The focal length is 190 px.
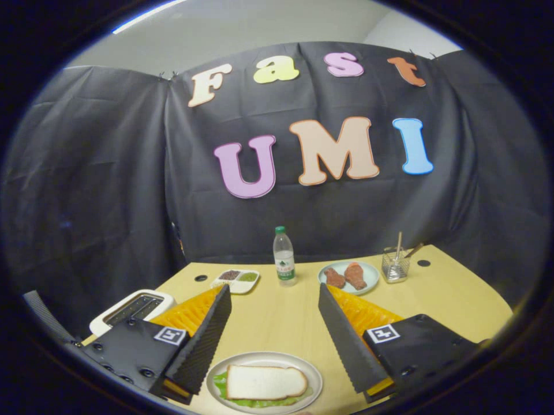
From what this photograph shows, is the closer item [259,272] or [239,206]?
[259,272]

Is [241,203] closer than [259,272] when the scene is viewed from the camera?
No

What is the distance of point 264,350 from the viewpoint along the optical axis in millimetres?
304

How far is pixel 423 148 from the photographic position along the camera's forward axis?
2.160ft

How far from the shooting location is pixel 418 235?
2.331 feet

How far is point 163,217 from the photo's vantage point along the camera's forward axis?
2.931 feet

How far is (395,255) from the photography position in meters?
0.533

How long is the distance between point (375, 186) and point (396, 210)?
16.6cm

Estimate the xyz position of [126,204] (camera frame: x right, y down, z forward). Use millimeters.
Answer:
(-753, -25, 723)

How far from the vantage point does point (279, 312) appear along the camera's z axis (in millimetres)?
453

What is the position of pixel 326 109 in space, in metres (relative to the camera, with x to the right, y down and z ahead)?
(0.220, -0.511, 0.730)

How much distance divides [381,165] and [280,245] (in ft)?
1.975

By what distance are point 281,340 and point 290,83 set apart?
112.8 centimetres

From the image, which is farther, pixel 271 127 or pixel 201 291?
pixel 271 127

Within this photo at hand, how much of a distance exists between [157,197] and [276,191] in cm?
63.2

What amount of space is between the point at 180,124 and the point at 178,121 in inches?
1.58

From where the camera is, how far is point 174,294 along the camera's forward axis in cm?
54.1

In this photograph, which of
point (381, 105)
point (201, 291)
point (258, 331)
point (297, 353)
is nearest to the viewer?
point (297, 353)

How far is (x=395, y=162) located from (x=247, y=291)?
0.870 meters

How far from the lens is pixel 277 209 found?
0.873 m

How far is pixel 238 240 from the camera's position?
3.012 feet

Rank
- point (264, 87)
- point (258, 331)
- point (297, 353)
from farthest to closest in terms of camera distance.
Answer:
point (264, 87) > point (258, 331) > point (297, 353)

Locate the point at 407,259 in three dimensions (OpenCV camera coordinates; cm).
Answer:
(42.5, 19.0, 48.6)
